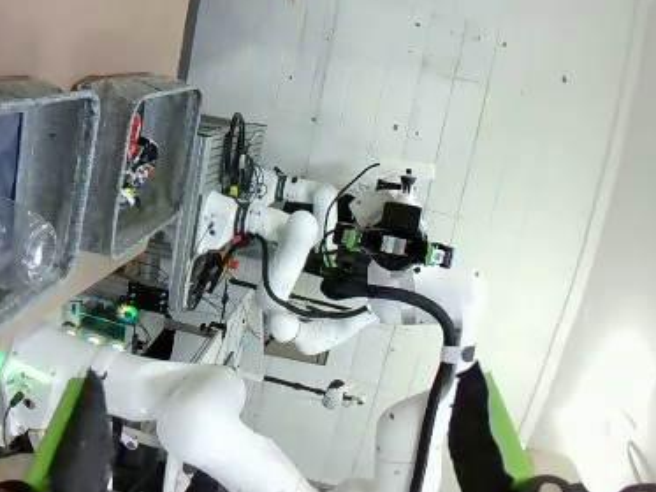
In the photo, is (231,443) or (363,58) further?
(363,58)

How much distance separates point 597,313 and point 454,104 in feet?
4.560

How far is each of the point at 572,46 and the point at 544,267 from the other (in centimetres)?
127.2

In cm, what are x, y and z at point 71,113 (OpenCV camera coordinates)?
(-27.4, -14.3, 63.9)

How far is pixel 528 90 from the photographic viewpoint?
3372 mm

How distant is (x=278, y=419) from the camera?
405.4 centimetres

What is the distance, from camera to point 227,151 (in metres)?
2.119

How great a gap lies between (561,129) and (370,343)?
1.681 metres

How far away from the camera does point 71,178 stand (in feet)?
2.177

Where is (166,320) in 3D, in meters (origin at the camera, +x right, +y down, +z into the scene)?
(-0.706, 0.333, 2.741)

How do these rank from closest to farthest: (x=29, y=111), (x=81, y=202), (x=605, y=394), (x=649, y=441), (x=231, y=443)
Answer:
(x=29, y=111)
(x=81, y=202)
(x=231, y=443)
(x=649, y=441)
(x=605, y=394)

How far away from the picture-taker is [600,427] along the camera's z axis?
9.706 ft

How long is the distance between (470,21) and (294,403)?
252.7cm

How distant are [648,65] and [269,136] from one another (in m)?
2.151

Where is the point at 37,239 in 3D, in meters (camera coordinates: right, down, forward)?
(-0.266, -0.004, 0.546)

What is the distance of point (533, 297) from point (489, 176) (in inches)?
30.65

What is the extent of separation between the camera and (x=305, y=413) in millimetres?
4018

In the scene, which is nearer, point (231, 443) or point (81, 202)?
point (81, 202)

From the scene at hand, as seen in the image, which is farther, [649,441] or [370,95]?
[370,95]

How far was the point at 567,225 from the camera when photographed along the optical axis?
3544 mm

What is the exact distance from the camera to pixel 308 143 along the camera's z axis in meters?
3.574

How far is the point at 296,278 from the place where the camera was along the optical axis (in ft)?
6.767

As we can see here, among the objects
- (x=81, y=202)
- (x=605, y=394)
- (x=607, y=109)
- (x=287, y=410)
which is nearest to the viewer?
(x=81, y=202)
